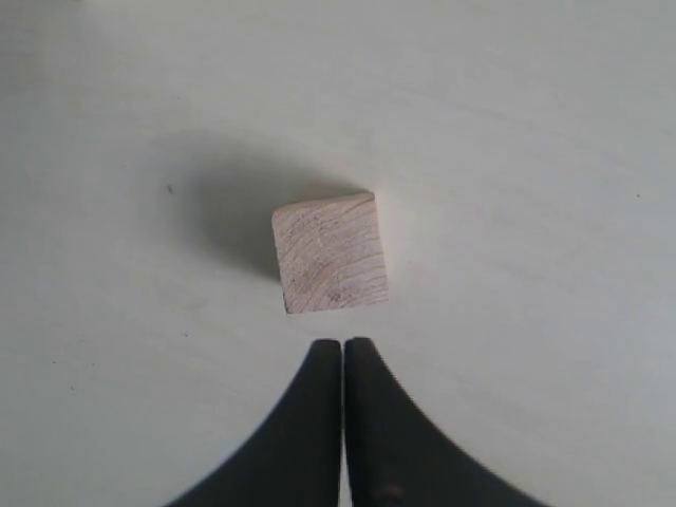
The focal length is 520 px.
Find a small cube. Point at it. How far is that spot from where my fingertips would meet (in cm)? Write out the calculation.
Where the fingertips would meet: at (342, 379), depth ≈ 12.0 cm
Small cube: at (327, 240), depth ≈ 18.7 cm
Forward = object depth - fingertip depth = 18.7 - 12.0 = 6.7 cm
Right of the fingertips ≈ -0.4 cm
Down from the fingertips ≈ -3.1 cm
Distance = sqrt(forward^2 + right^2 + down^2) = sqrt(6.7^2 + (-0.4)^2 + (-3.1)^2) = 7.4 cm
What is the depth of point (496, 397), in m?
0.232
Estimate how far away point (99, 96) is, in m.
0.228
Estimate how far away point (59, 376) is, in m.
0.245
